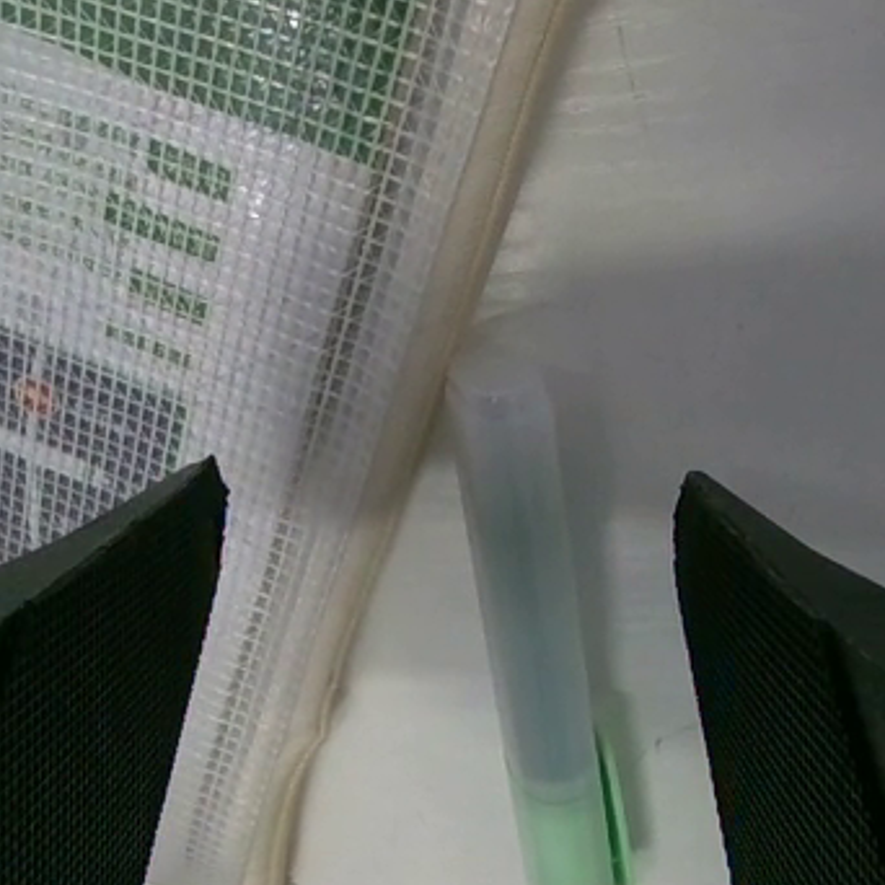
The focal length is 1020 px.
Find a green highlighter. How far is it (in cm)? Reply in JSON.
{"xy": [539, 694], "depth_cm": 17.0}
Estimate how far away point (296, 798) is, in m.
0.212
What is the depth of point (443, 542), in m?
0.181
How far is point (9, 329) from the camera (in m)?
0.172
